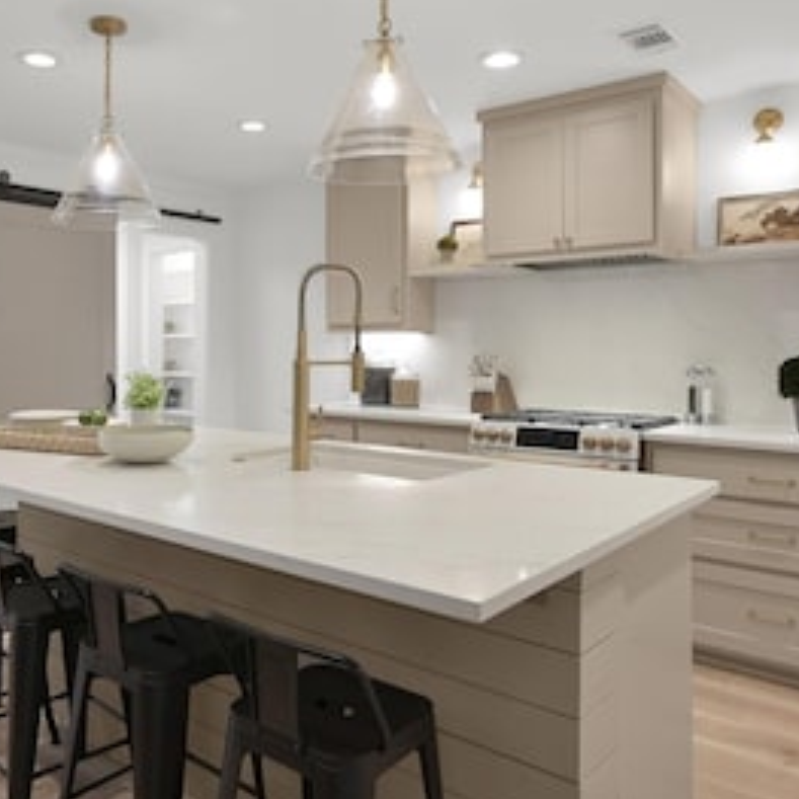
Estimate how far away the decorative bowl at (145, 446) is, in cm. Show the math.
Edge pixels: (97, 441), (192, 441)
Physical size ≈ 27.9 cm
Size in the image = 192 − 97 = 95 px
Focal length ≈ 810 px
Distance = focal length × physical size ÷ size in the image = 810 × 27.9 ÷ 95 = 237.9 cm
